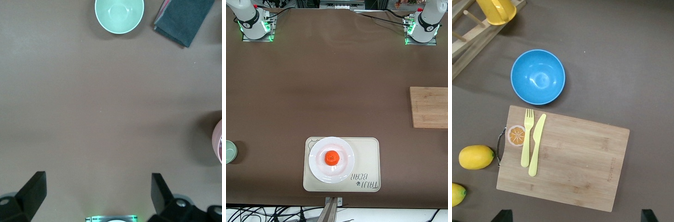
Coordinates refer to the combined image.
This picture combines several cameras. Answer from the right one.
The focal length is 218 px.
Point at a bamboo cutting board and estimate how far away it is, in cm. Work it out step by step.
Position in the image: (562, 158)
Endpoints: (505, 146), (620, 171)
Span in pixels = sqrt((620 - 505)^2 + (171 - 146)^2) = 118 px
Physical span: about 32.1 cm
Depth = focal length * physical span / span in pixels = 218 * 32.1 / 118 = 59.3 cm
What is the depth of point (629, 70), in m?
0.58
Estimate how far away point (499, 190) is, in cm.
61.2
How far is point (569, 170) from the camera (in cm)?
59.6
